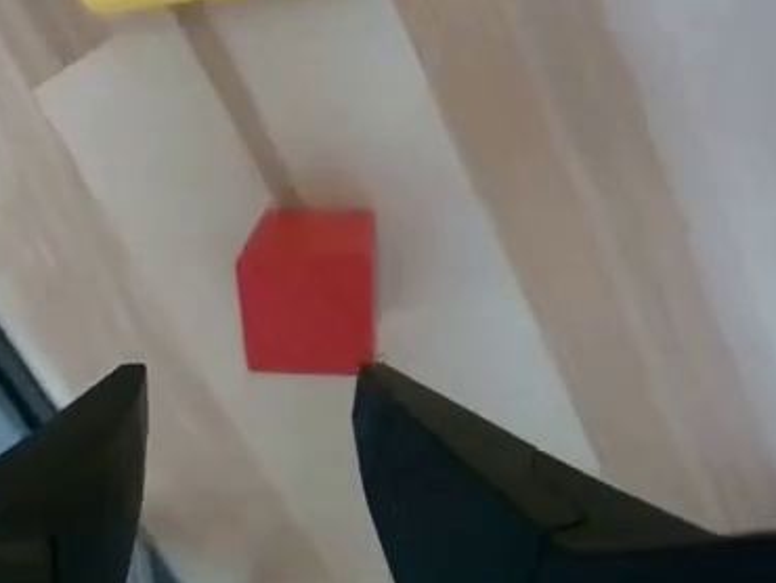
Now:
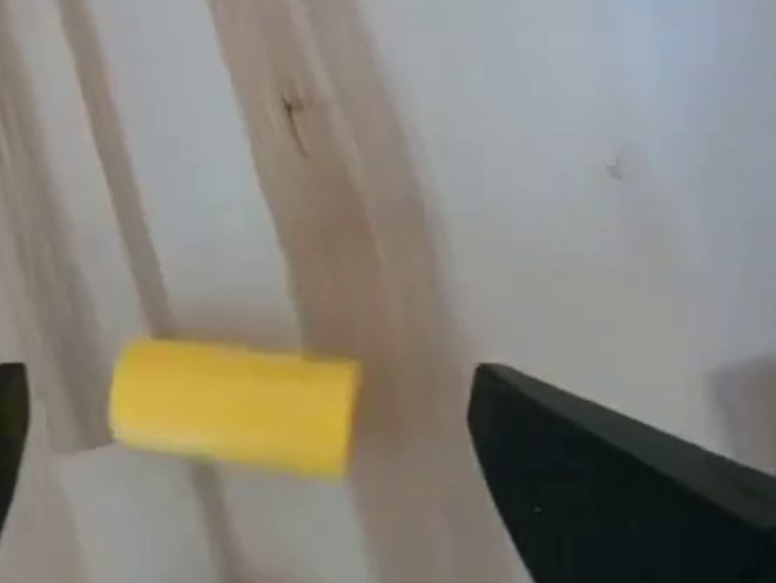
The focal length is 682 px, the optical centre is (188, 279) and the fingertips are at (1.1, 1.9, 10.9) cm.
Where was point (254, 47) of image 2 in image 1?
out of view
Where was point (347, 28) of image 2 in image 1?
out of view
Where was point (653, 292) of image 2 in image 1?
out of view
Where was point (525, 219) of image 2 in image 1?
out of view
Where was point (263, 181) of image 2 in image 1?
out of view
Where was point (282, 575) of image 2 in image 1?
[325, 147]
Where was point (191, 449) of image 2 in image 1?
out of view
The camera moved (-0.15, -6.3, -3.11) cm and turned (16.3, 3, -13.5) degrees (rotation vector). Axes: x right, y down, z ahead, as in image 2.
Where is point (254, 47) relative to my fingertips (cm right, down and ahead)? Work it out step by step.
In image 1: out of view, so can't triangulate
Depth ≈ 18.1 cm
Right of the camera = (x - centre x) * depth / focal length = (254 - 188) * 18.1 / 682 = 1.8 cm
Down from the camera = (y - centre y) * depth / focal length = (47 - 279) * 18.1 / 682 = -6.2 cm
From the fingertips = (right, down, depth) - fingertips = (1.8, -6.2, 18.1) - (1.1, 1.9, 10.9) = (0.7, -8.1, 7.2) cm
Would the fingertips close on that exact spot? no
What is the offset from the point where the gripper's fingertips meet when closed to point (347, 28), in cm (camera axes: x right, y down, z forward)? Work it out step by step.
In image 1: out of view, so can't triangulate
Depth ≈ 17.4 cm
Right of the camera = (x - centre x) * depth / focal length = (347 - 188) * 17.4 / 682 = 4.1 cm
Down from the camera = (y - centre y) * depth / focal length = (28 - 279) * 17.4 / 682 = -6.4 cm
From the fingertips = (right, down, depth) - fingertips = (4.1, -6.4, 17.4) - (1.1, 1.9, 10.9) = (3.0, -8.3, 6.5) cm
Would the fingertips close on that exact spot? no
